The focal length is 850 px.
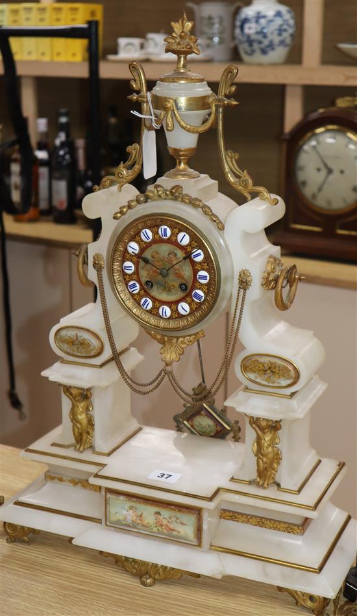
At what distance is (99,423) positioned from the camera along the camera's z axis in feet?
4.48

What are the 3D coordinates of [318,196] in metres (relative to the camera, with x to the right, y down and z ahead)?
(0.41, -0.33, 2.49)

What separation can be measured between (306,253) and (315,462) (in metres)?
1.32

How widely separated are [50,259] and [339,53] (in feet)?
3.93

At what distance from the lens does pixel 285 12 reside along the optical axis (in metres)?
2.56

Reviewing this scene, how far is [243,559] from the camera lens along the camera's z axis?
1.25 m

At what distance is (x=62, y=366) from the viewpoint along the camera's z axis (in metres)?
1.37

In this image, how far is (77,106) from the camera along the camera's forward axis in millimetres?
3420

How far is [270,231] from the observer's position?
288cm

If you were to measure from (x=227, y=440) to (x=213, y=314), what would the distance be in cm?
27

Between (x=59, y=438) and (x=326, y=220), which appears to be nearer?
(x=59, y=438)

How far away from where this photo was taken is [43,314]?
9.57ft

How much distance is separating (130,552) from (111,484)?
11 cm

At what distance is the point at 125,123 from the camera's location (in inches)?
124

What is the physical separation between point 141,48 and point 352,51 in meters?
0.83

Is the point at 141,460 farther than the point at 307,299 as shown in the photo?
No

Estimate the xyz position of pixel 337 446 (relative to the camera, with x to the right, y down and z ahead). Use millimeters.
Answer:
(463, 402, 2473)

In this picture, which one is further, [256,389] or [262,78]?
[262,78]

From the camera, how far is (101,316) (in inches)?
52.6

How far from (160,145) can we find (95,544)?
1935 mm

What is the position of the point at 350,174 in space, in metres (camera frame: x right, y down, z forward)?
(0.49, -0.38, 2.42)
